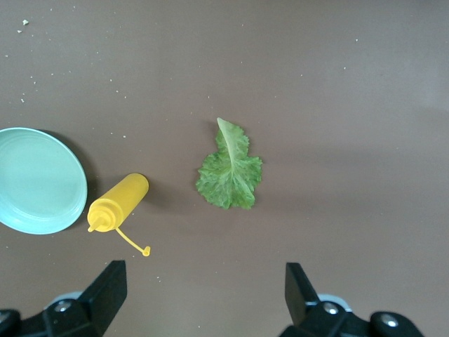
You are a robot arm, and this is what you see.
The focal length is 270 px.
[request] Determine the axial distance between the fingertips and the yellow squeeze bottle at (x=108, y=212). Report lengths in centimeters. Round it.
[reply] Something like 20 cm.
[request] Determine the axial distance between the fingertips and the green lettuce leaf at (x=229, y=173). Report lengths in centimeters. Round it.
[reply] Something like 32 cm.
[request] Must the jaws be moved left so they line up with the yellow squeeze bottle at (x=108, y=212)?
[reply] Yes
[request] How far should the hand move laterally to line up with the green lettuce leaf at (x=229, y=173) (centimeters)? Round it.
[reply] Around 2 cm to the right.
